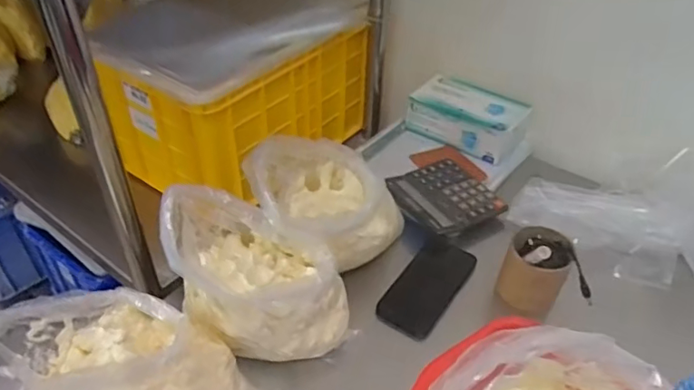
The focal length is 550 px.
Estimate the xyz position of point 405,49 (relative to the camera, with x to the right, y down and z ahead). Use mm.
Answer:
(127, -322, 1263)

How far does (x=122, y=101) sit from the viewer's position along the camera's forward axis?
102.0 centimetres

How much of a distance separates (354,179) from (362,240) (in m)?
0.10

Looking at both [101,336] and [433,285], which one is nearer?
[101,336]

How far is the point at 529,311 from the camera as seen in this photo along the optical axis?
0.75 m

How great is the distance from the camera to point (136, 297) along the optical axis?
0.60 metres

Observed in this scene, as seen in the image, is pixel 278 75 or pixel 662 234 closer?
pixel 662 234

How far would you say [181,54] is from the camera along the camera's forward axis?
3.369ft

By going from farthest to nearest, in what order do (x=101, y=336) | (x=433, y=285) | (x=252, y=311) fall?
(x=433, y=285)
(x=252, y=311)
(x=101, y=336)

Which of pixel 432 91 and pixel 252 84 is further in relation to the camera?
pixel 432 91

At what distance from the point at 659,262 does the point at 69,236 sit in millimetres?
1185

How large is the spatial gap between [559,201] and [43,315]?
0.72 metres

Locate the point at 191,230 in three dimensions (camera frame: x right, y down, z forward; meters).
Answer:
(-0.178, 0.041, 0.618)

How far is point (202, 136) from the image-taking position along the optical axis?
89.3 centimetres

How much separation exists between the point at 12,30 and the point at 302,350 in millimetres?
1524

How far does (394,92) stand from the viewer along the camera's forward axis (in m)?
1.28

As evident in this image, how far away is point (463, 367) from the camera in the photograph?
0.34 metres

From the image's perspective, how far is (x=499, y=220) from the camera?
0.92 meters

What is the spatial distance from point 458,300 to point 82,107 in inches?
21.96

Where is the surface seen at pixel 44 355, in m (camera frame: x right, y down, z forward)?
(-0.313, 0.165, 0.538)

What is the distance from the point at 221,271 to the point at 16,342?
0.21m

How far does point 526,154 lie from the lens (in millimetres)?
1063

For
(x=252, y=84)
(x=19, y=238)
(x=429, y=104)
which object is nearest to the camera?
(x=252, y=84)
